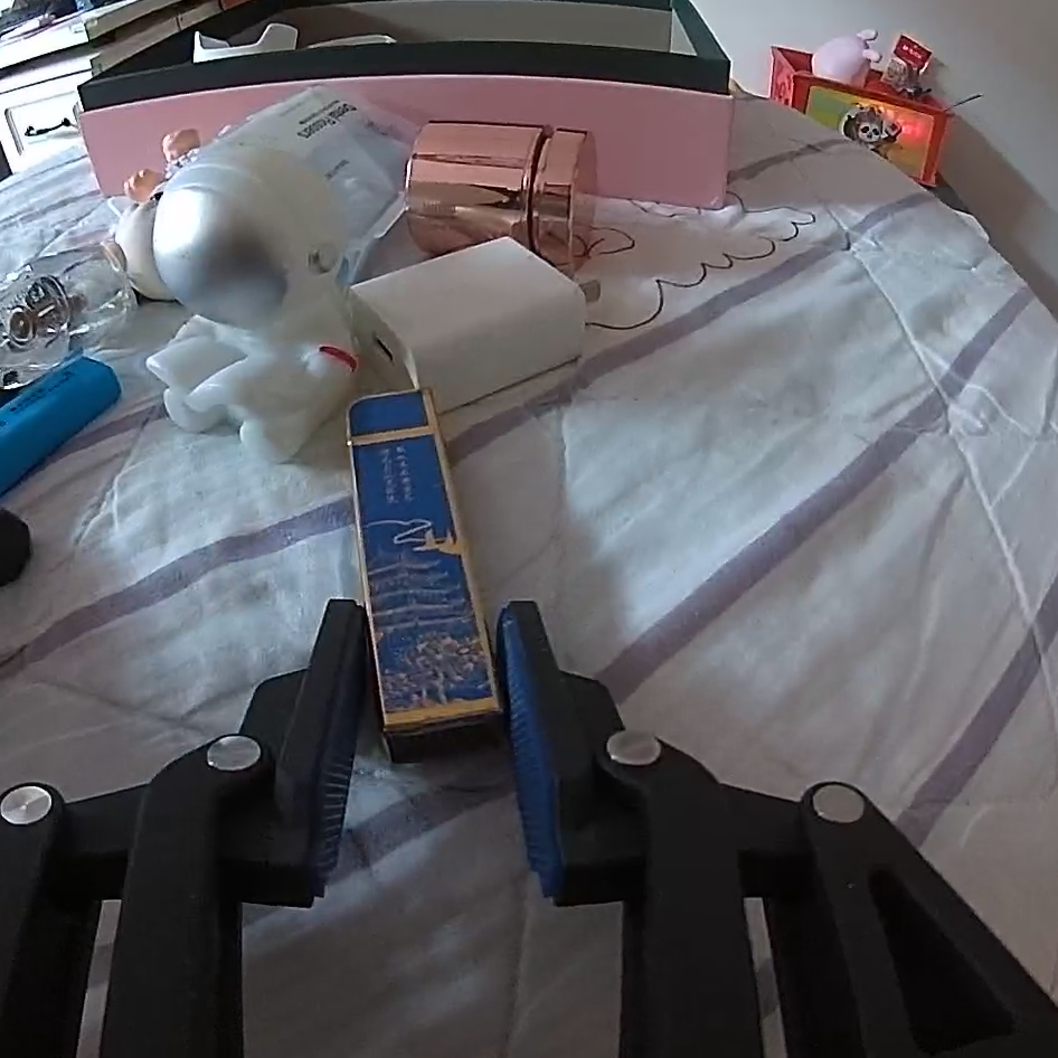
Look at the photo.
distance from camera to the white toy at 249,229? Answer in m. 0.132 m
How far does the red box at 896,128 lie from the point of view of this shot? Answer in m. 0.903 m
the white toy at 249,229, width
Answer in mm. 39 mm
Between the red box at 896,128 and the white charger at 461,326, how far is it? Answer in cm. 122.8 cm
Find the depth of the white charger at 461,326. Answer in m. 0.160 m
